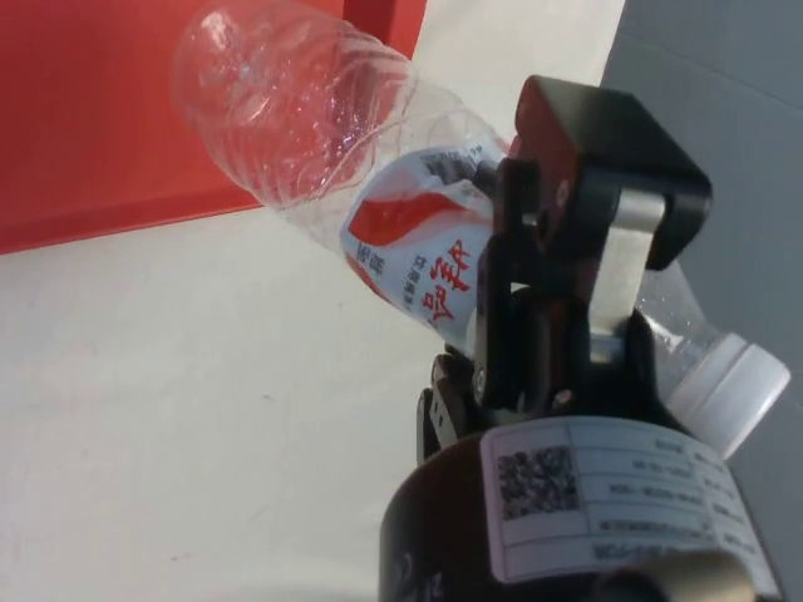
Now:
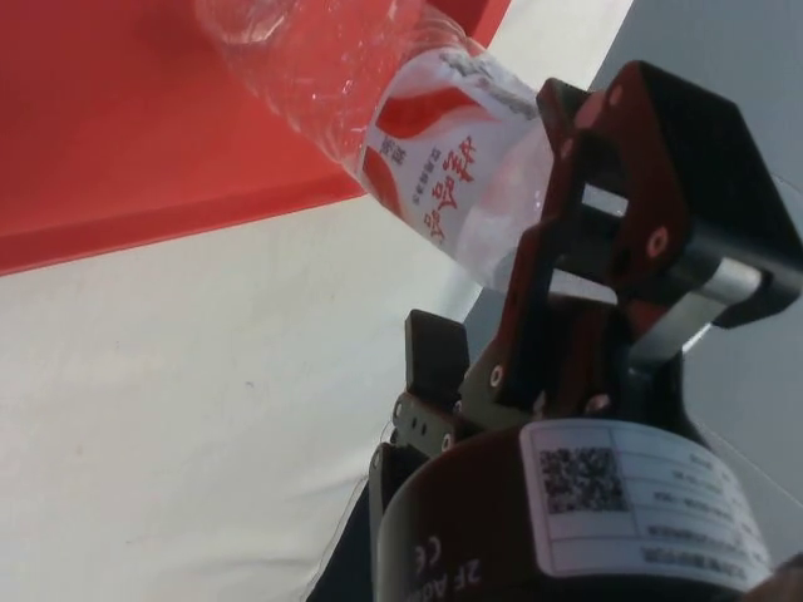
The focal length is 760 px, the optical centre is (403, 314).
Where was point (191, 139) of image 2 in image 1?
[106, 142]
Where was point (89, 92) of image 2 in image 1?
out of view
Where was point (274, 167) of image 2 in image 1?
[214, 169]
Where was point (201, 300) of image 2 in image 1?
[176, 306]
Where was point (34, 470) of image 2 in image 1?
[40, 473]
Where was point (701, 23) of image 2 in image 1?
out of view
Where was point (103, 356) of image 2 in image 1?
[81, 360]
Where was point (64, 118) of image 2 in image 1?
out of view
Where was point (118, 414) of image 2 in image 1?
[117, 421]
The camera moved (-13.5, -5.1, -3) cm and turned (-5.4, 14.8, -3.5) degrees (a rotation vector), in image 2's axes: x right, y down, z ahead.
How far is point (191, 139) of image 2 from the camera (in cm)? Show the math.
In image 1: (106, 142)
Lens distortion: small
Corrected for the turn = (106, 142) rotated by (5.4, -14.8, 3.5) degrees = (-150, 3)
Parallax in x = -150 − 191 = -341 px
Pixels from centre = -150 − 403 = -553 px
Depth = (focal length × move right − pixels from centre × move ahead) ÷ parallax = (760 × (-13.5) − (-553) × (-3)) ÷ (-341) = (-10260 − 1659) ÷ (-341) = -11919 ÷ (-341) = 35.0 cm
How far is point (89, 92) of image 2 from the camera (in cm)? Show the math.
In image 1: out of view, so can't triangulate
Depth by eye ≈ 30.1 cm
